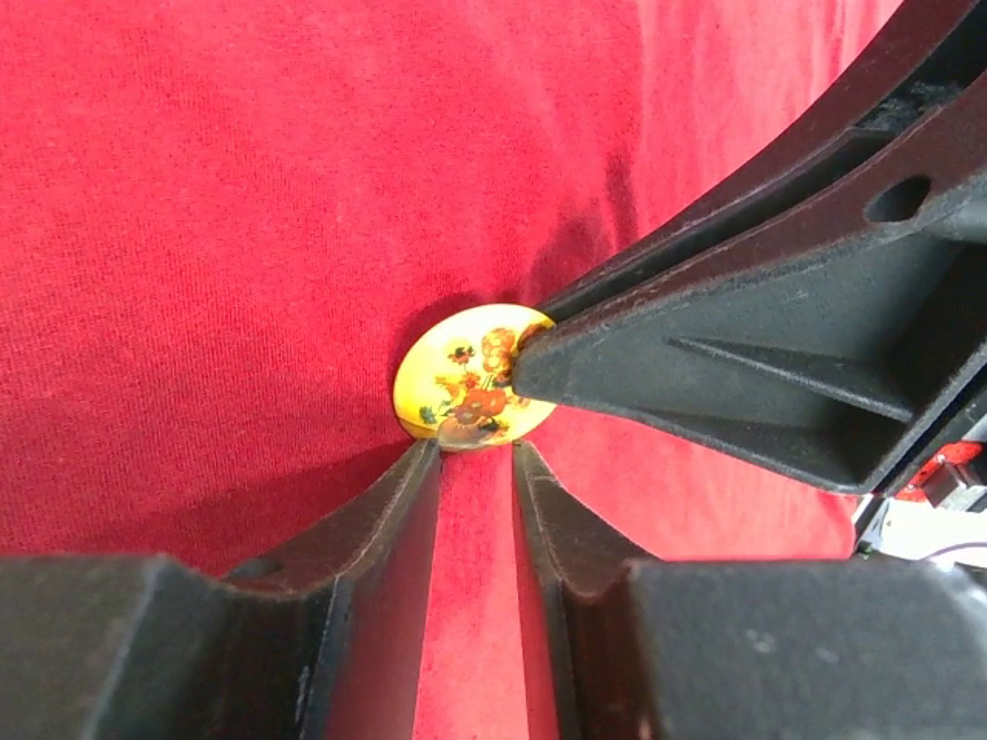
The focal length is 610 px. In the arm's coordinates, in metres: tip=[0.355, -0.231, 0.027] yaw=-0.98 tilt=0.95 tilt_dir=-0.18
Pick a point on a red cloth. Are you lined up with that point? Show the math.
Red cloth: pixel (255, 191)
Where the gripper would land if lowered vertically: (462, 449)
Offset right in the picture ≈ -0.044 m
Offset up in the picture ≈ 0.061 m
Picture right, in the arm's axes = (cos(yaw), sin(yaw)) = (cos(-0.98), sin(-0.98)) = (0.557, -0.830)
Picture up, in the arm's axes = (-sin(yaw), cos(yaw)) = (0.830, 0.557)
Move = offset right × picture right + offset up × picture up = -0.044 × (0.557, -0.830) + 0.061 × (0.830, 0.557) = (0.026, 0.070) m
Goal = tip + move = (0.355, -0.231) + (0.026, 0.070) = (0.381, -0.161) m
Distance to move = √(0.026² + 0.070²) = 0.075 m
Lined up (within 0.02 m)? 0.075 ≥ 0.02, so no
